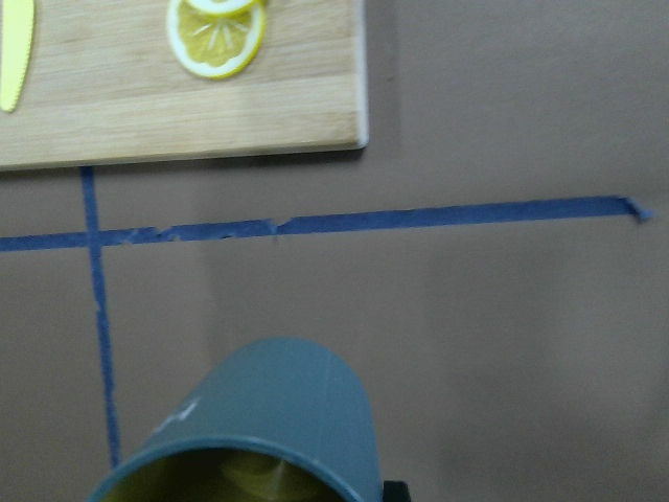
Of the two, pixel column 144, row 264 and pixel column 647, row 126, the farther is pixel column 144, row 264.
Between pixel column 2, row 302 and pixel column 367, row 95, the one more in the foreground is pixel column 367, row 95.
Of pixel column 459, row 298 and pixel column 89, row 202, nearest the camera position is pixel column 459, row 298.
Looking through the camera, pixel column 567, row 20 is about 24 cm away.
